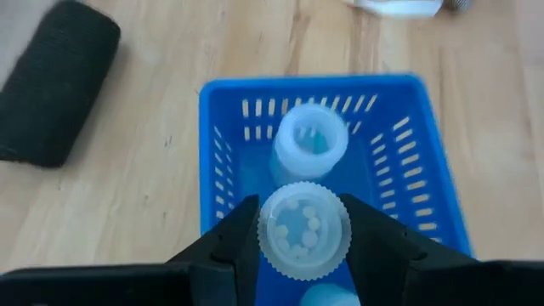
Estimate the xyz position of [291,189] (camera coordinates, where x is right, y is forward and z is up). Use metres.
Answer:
(0.005, 0.088, -0.010)

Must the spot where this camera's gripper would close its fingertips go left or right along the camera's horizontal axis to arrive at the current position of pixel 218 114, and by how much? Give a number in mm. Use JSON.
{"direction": "left", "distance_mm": 38}

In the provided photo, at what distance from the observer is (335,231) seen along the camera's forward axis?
8.7 centimetres

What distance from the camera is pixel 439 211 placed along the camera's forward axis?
0.124 m

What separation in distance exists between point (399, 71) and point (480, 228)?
4.75 inches

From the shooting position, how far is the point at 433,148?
12.8 cm

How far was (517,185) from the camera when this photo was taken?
18.5 centimetres

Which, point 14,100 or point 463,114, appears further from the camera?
point 463,114

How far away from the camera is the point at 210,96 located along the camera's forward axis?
128 millimetres

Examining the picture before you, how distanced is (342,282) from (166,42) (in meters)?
0.203

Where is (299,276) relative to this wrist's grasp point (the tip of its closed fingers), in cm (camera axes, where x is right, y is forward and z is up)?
(-0.2, -2.6, -1.8)

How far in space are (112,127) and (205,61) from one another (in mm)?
78

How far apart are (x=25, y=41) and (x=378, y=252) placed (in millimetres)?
263

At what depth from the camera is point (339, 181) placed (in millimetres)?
177

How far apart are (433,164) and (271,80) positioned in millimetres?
86

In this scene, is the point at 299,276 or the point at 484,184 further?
the point at 484,184

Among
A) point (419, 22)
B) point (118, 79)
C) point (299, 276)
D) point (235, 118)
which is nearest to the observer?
point (299, 276)

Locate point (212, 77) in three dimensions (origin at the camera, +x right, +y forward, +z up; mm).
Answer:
(-44, 196, 56)

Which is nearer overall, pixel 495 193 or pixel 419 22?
pixel 495 193

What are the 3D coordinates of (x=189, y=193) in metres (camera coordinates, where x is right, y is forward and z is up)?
(-0.053, 0.171, -0.023)

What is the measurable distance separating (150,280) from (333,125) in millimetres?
102

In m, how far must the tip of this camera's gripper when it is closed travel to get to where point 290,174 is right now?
0.022

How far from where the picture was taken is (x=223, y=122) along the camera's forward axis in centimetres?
14.7

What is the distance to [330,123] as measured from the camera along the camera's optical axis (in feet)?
0.404

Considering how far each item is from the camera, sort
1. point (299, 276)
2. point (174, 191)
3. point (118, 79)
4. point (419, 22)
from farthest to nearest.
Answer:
1. point (419, 22)
2. point (118, 79)
3. point (174, 191)
4. point (299, 276)

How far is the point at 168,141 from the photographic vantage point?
0.180 meters

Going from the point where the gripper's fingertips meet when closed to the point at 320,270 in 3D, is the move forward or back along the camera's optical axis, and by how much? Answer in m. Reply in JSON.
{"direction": "back", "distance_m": 0.025}
